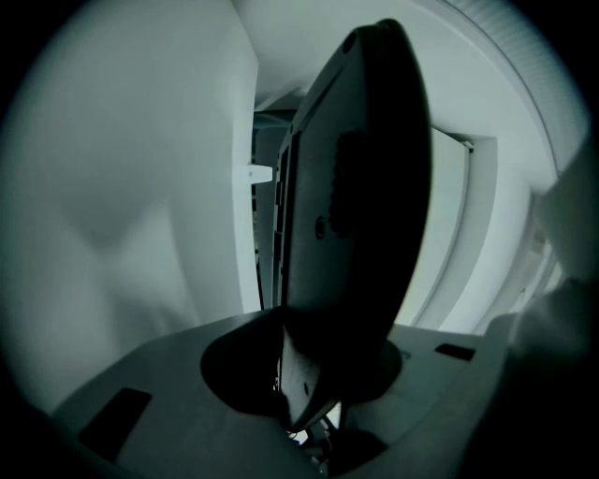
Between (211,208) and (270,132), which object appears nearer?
(211,208)

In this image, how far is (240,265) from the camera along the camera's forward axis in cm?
27.7

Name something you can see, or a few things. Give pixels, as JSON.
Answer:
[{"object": "keyboard", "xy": [356, 188]}]

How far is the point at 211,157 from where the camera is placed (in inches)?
5.98

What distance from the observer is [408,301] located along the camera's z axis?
1.971 ft

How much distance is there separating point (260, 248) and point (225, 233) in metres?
0.13

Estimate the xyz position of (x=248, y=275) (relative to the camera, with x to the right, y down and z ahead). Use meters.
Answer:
(-0.123, 0.087, 0.322)

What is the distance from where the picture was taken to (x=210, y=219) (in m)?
0.17

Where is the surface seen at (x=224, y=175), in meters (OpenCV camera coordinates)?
(-0.116, -0.098, 0.192)

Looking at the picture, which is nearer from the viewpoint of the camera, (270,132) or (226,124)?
(226,124)

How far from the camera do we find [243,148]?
241 mm

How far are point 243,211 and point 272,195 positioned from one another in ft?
0.23

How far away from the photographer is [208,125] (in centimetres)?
12.9

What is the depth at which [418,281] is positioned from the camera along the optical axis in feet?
1.82

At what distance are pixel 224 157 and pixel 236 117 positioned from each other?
88 millimetres

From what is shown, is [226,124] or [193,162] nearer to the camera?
[193,162]

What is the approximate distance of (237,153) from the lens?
0.22m
